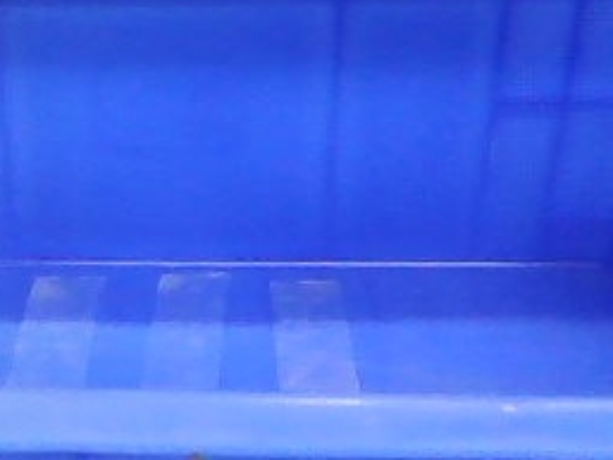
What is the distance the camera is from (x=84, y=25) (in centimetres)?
46.3

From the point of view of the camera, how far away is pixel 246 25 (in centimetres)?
46.8

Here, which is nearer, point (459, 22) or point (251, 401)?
point (251, 401)

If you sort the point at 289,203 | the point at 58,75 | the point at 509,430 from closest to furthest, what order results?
the point at 509,430 < the point at 58,75 < the point at 289,203

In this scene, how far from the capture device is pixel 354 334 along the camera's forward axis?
48.2cm

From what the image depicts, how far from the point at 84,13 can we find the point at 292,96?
91 millimetres

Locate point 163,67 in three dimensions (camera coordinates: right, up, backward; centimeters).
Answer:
(-5.8, 6.6, -47.4)

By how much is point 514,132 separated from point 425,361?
0.341 feet

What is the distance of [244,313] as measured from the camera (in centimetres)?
49.0

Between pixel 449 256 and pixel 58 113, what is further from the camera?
pixel 449 256

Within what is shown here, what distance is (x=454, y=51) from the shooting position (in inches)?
18.89

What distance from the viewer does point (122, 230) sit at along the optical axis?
0.509m

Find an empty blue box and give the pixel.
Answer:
[175, 415]

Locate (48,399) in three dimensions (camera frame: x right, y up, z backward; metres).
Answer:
(-0.041, -0.027, -0.183)

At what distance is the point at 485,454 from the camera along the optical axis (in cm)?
18.0

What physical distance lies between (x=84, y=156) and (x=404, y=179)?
13.6 centimetres

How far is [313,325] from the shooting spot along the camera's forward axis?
48.7 centimetres

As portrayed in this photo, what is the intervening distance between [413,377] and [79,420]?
0.292m
